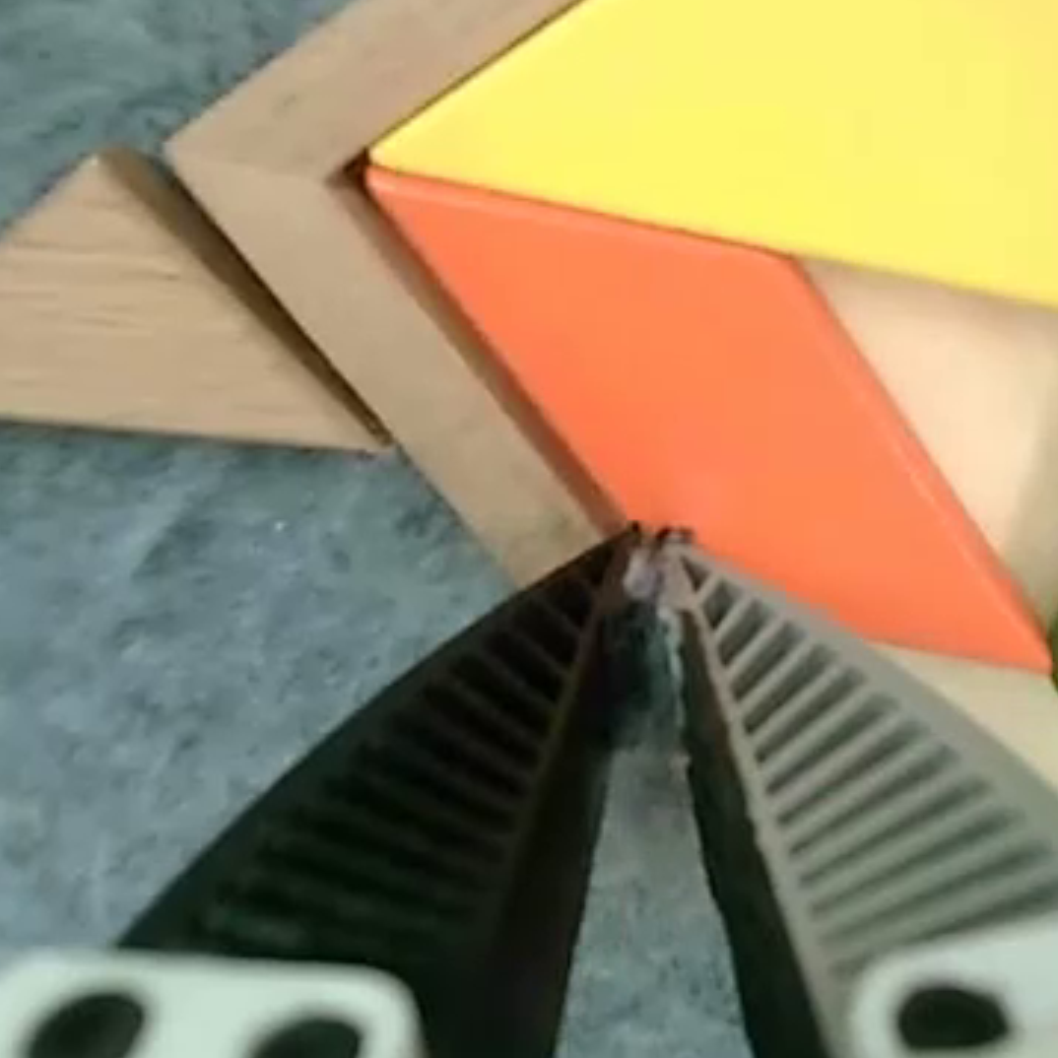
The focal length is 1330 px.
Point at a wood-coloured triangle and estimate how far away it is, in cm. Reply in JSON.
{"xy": [116, 317], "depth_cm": 11.5}
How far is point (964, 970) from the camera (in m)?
0.074
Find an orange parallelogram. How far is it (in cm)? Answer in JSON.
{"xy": [722, 412], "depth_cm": 11.9}
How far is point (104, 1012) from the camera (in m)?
0.074
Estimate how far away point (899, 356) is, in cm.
12.2
